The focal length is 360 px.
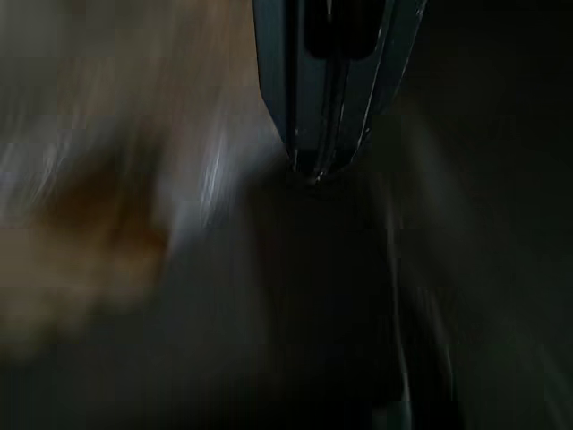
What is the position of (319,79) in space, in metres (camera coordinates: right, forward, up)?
(0.006, 0.070, 0.028)

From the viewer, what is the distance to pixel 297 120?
0.08 meters

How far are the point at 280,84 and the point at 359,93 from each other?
0.054ft

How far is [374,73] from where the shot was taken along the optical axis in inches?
2.67

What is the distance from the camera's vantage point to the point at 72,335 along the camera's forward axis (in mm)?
890

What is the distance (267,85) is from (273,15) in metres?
0.01

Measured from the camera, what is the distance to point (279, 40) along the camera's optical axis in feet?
0.22

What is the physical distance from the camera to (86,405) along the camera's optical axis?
0.85 metres

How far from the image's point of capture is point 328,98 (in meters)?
0.07

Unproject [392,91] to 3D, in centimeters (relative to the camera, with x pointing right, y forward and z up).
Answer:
(2.1, 7.2, 2.6)

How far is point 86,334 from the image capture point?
2.889 ft

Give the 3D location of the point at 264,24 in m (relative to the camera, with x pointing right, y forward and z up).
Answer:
(-0.004, 0.065, 0.036)

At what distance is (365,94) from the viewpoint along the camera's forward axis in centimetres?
7.1

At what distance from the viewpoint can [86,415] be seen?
0.85 meters

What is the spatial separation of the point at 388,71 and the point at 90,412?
1.05 metres
